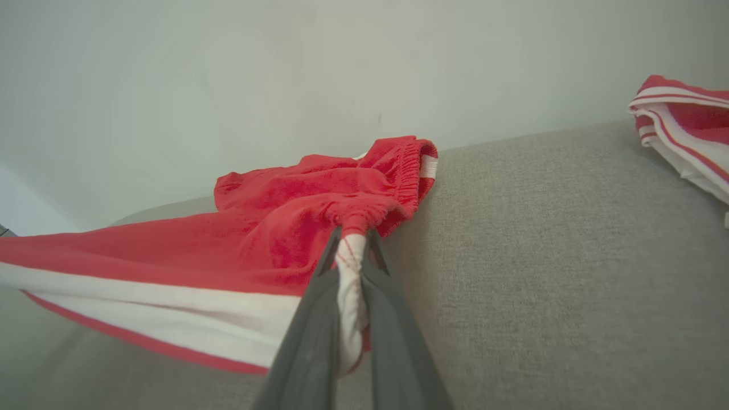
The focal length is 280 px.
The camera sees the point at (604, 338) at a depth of 12 centimeters.
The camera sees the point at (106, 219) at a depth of 79 centimeters.
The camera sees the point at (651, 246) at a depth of 14 centimeters.
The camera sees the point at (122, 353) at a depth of 22 centimeters.
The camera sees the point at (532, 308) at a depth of 14 centimeters.
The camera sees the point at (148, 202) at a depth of 68 centimeters.
